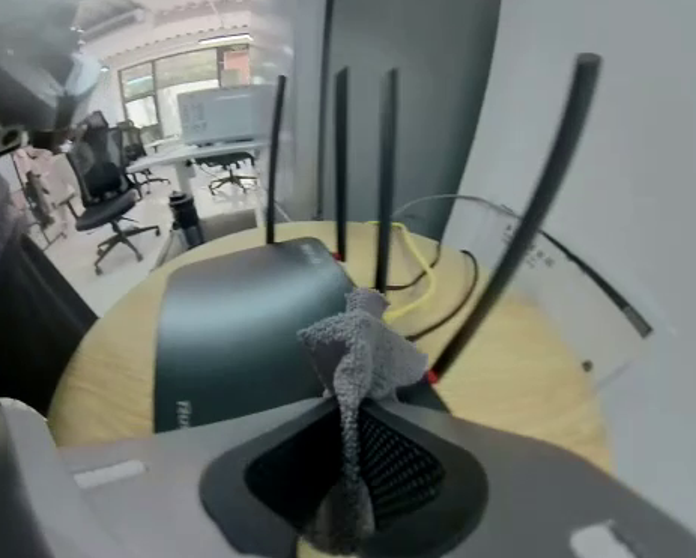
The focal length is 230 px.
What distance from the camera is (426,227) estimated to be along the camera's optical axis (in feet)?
2.218

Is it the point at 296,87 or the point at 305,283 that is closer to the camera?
the point at 305,283

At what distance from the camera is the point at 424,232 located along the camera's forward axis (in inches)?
26.97

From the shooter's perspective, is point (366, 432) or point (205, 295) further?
point (205, 295)

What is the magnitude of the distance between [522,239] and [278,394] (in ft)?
0.501

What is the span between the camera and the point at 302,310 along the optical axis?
0.180 metres

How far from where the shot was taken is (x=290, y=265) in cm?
22.6

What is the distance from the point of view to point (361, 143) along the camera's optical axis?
408 mm

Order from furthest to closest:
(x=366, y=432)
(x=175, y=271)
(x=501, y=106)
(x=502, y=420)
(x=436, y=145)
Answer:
(x=436, y=145) > (x=501, y=106) > (x=175, y=271) > (x=502, y=420) > (x=366, y=432)

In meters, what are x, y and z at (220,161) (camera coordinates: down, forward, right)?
(-1.324, 2.193, -1.424)

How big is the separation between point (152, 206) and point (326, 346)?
3.305 metres

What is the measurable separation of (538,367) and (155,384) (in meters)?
0.348

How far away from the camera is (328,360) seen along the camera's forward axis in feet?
0.371

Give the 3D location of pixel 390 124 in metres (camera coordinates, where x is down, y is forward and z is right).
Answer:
(-0.114, 0.148, 0.031)

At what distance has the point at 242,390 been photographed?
12.5 centimetres

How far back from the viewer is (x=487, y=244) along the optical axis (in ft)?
1.226

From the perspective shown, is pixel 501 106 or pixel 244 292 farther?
pixel 501 106

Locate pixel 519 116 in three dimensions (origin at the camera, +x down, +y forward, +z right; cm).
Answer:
(-25.9, 26.4, 27.0)

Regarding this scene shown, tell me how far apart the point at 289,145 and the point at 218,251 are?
0.757ft

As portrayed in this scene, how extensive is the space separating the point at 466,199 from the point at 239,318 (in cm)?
45.0

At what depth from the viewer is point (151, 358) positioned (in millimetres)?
173

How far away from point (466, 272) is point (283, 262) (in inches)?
10.13

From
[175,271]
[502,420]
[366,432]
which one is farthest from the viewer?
[175,271]
